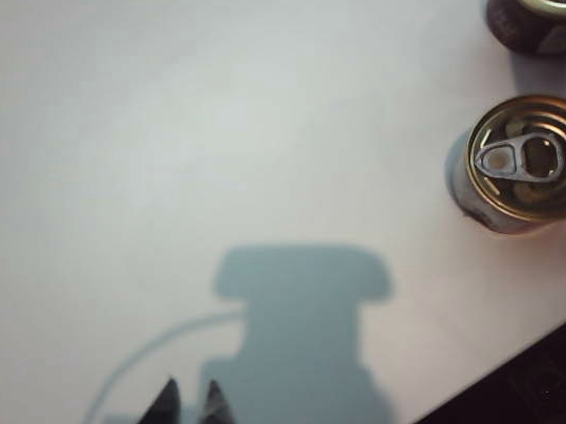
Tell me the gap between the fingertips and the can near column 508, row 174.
The can near column 508, row 174 is 16.4 cm away.
